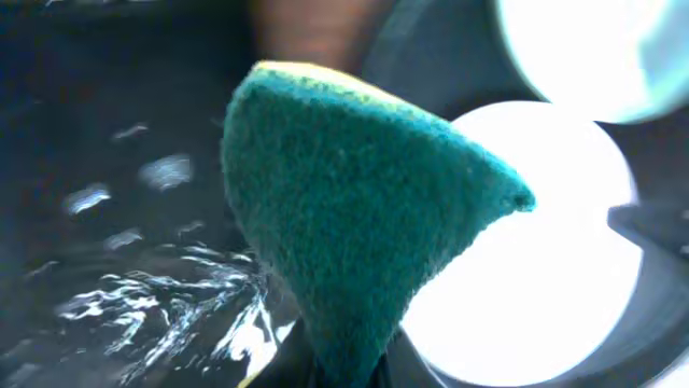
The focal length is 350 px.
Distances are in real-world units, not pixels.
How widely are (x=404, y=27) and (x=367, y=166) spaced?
0.179 m

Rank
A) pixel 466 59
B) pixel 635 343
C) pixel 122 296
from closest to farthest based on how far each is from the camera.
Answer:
pixel 122 296
pixel 466 59
pixel 635 343

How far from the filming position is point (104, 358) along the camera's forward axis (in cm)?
19.1

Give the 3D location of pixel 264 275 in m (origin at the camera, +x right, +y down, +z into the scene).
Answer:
(-0.049, 0.048, 0.207)

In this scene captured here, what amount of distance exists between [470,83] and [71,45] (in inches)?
8.96

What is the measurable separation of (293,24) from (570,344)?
0.295m

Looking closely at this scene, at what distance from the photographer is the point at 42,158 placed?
6.95 inches

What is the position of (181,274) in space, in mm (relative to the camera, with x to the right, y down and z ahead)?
(-93, 45, 196)

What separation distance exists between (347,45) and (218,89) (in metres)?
0.080

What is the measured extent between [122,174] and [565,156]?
0.925 ft

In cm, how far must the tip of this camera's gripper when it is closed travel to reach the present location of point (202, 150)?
14.0

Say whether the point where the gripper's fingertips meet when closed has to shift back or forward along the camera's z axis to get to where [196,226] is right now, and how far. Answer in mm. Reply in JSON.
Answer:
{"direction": "forward", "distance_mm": 101}

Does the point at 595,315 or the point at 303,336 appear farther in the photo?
the point at 595,315

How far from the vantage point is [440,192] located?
6.9 centimetres

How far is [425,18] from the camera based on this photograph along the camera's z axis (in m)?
0.216

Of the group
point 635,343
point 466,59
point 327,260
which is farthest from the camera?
point 635,343

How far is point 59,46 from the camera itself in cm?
17.5

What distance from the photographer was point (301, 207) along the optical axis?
6.8 centimetres

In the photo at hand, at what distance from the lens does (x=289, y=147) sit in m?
0.069

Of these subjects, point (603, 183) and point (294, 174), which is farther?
point (603, 183)

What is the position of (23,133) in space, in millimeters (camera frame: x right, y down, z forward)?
(-163, -31, 174)

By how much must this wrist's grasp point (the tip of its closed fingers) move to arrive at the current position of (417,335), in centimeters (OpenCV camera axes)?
(4.7, 5.8, 13.1)

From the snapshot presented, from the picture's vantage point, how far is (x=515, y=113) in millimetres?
235

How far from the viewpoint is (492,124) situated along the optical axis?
23.2 centimetres

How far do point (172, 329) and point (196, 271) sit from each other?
0.036 meters

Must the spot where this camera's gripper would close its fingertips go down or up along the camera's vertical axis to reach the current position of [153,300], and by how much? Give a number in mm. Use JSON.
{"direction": "down", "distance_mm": 25}
